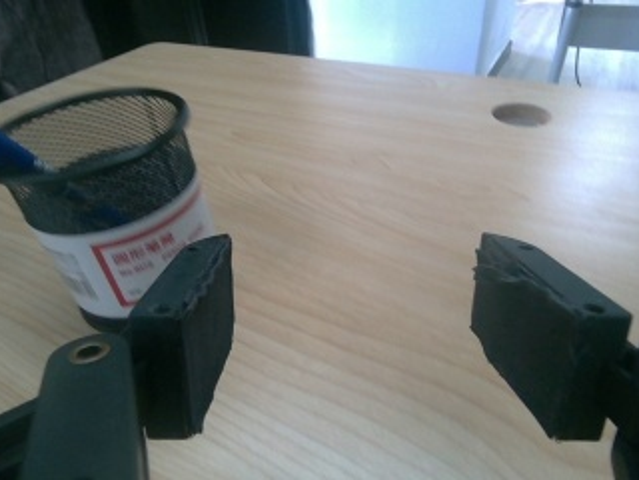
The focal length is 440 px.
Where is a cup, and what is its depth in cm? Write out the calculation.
Position in the image: (112, 205)
Edge pixels: (40, 242), (187, 138)
Span in the image = sqrt((187 - 40)^2 + (242 - 138)^2) = 180 px
Real span: about 7.7 cm
Distance = focal length * real span / span in the image = 440 * 7.7 / 180 = 18.8 cm
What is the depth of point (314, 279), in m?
0.247
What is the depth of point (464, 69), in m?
1.684
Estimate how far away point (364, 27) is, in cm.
175.7
